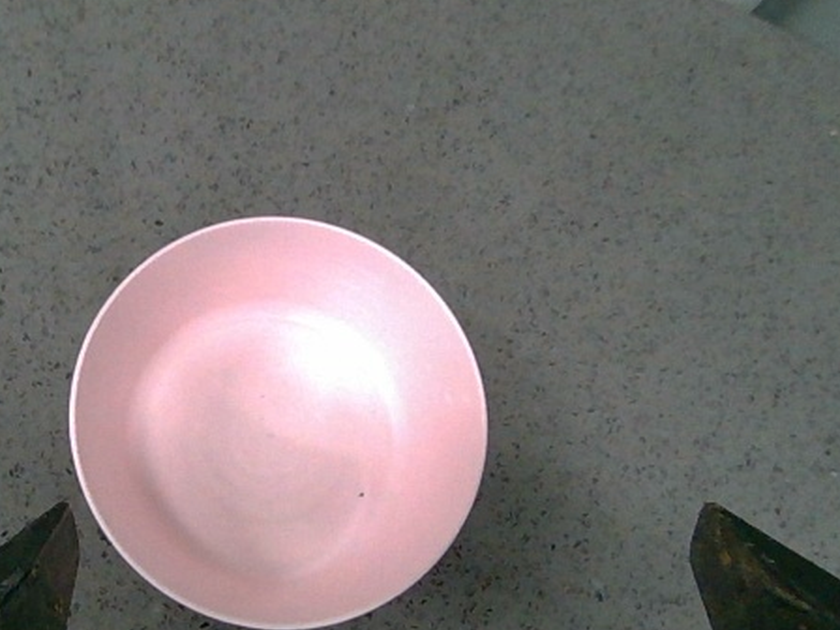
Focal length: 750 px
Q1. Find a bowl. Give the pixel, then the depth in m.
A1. x=272, y=422, 0.26 meters

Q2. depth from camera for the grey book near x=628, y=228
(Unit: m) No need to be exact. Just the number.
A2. Grey book not found

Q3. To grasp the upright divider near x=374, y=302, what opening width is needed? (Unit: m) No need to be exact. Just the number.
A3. Not in the image

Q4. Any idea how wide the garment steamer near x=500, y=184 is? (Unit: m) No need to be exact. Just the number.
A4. No garment steamer in view

